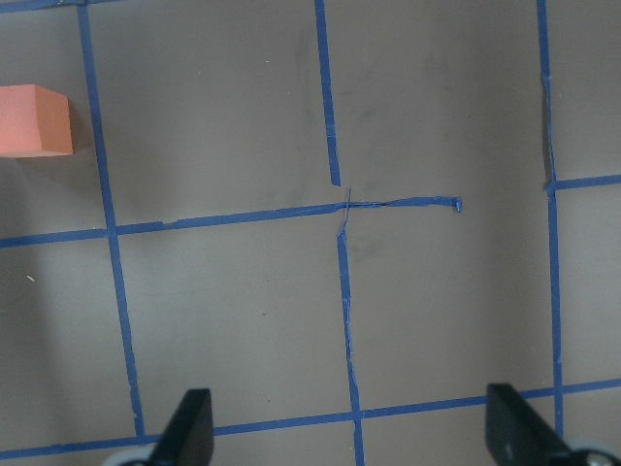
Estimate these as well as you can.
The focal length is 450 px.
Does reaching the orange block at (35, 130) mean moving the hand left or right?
left
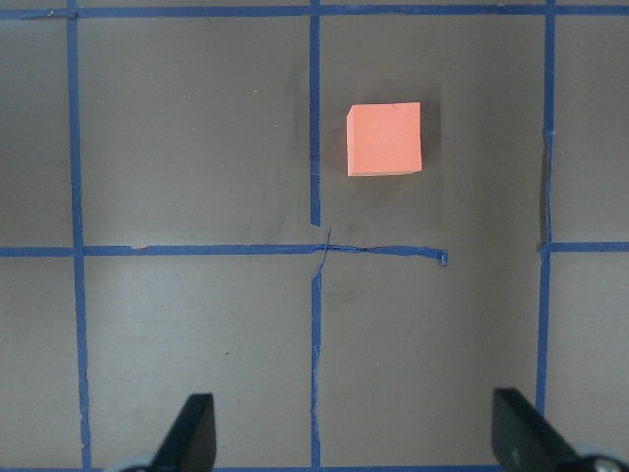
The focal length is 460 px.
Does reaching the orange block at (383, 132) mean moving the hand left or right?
right
